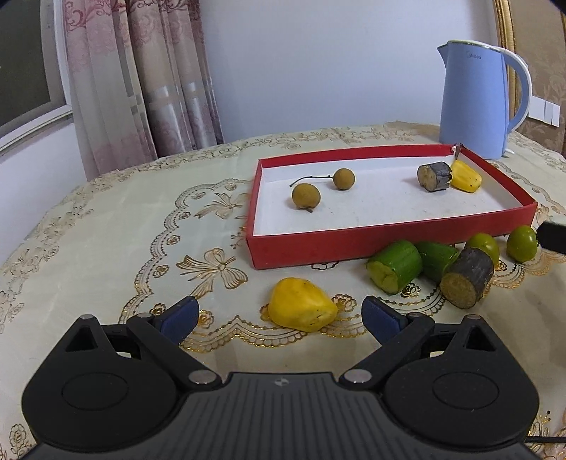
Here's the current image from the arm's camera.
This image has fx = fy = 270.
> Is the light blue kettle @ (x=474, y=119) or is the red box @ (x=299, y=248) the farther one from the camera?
light blue kettle
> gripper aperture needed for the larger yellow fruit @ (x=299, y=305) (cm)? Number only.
4.5
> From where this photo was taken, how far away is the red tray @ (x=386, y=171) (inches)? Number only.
13.7
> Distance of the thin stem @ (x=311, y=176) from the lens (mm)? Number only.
362
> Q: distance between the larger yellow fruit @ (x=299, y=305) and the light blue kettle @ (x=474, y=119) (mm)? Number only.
484
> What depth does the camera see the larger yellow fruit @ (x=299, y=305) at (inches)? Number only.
6.4
